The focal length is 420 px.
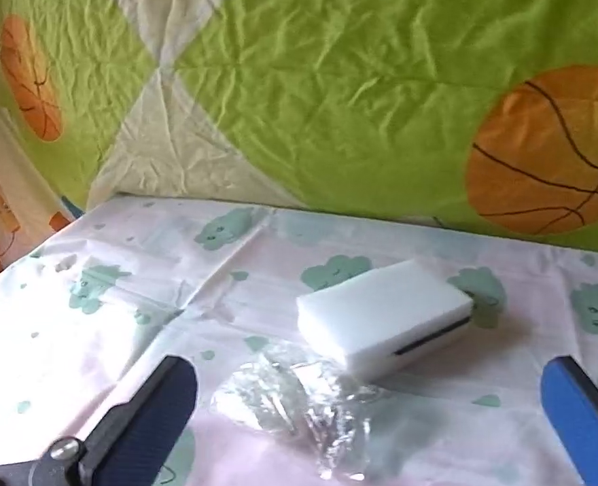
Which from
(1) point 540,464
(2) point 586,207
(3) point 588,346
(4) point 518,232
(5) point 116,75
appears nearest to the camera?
(1) point 540,464

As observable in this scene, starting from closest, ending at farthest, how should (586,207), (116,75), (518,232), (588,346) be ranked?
(588,346)
(586,207)
(518,232)
(116,75)

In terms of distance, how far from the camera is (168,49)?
0.300m

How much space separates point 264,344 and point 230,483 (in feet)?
0.297

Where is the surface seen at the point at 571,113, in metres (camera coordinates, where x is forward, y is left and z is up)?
(0.215, -0.172, 0.085)

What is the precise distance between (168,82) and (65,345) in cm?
21.8

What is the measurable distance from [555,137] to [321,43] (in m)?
0.169

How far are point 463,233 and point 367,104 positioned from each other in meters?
0.131

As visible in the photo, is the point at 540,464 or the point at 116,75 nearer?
the point at 540,464

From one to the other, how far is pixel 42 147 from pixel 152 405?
507 millimetres

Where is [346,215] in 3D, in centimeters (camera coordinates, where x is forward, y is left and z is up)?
(35.2, -4.0, 2.3)

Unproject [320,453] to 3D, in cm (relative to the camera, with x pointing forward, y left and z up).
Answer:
(16.9, -0.7, -9.4)

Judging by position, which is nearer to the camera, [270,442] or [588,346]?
[270,442]

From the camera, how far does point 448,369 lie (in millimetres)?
206

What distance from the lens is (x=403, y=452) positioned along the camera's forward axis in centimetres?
16.5

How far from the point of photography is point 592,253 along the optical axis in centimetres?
27.7

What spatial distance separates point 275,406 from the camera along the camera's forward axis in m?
0.180

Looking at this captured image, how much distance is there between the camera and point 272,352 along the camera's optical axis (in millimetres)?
216

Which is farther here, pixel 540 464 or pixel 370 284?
pixel 370 284

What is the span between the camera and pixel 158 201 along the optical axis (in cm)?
41.8

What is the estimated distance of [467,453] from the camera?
0.519 feet

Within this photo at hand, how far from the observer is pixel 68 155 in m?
0.441

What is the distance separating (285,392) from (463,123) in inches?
7.81
